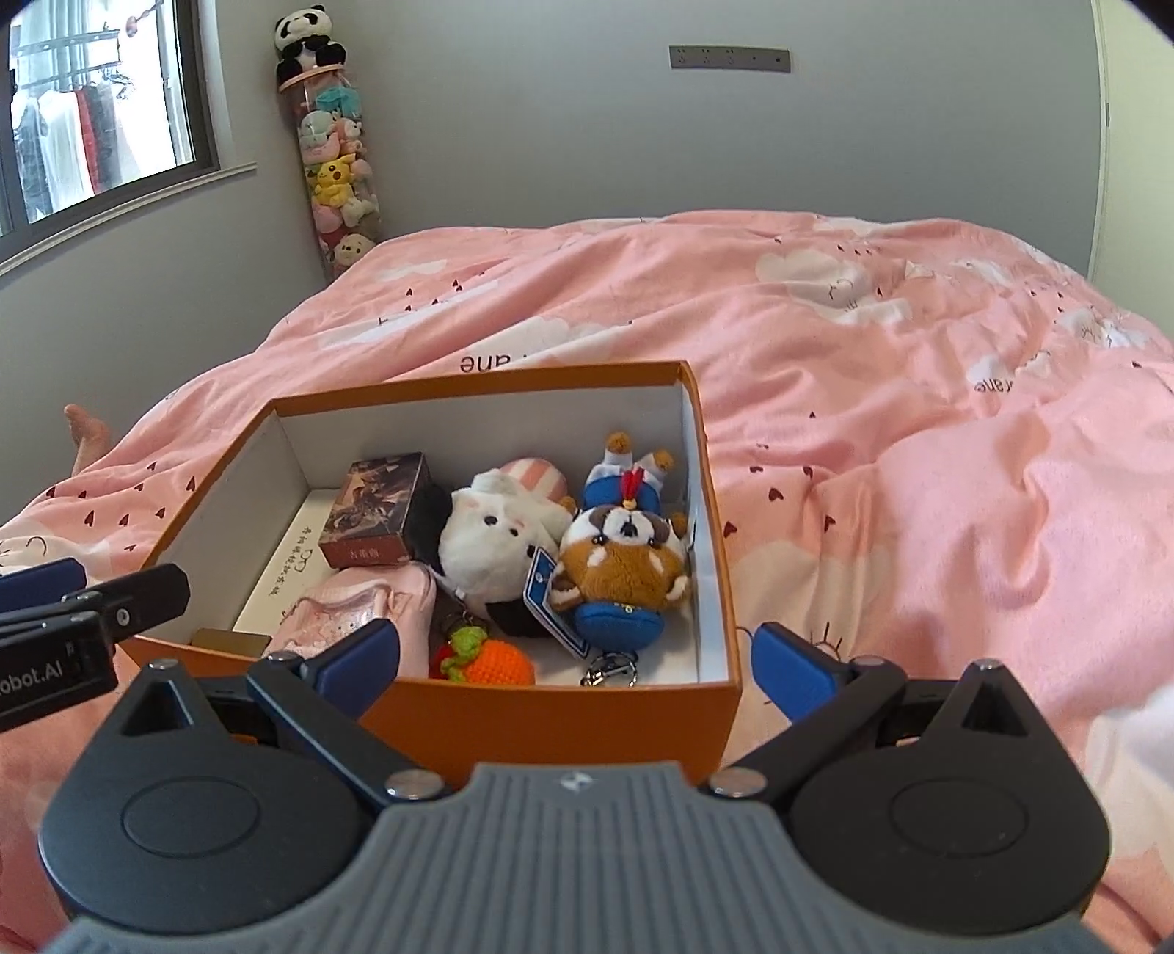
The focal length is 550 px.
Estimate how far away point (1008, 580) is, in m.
0.202
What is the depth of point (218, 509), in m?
0.300
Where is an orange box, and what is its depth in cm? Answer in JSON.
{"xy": [470, 422], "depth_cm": 35.8}
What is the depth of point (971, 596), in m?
0.207
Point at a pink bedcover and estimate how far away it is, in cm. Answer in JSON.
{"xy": [984, 465], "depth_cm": 24.6}
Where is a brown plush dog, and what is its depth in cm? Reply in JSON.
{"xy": [617, 555], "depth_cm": 28.1}
